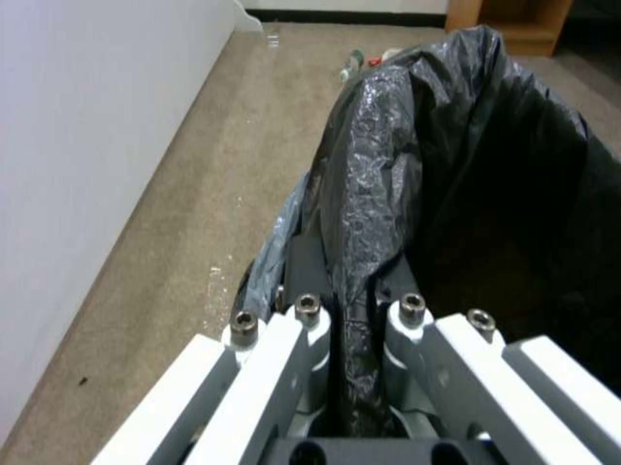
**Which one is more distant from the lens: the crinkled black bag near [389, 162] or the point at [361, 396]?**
The crinkled black bag near [389, 162] is more distant.

